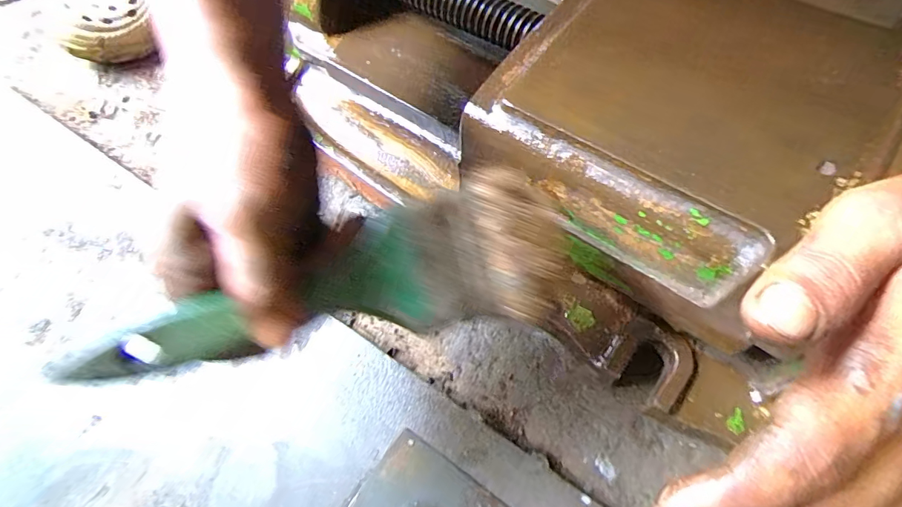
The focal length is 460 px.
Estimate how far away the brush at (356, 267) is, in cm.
20.0
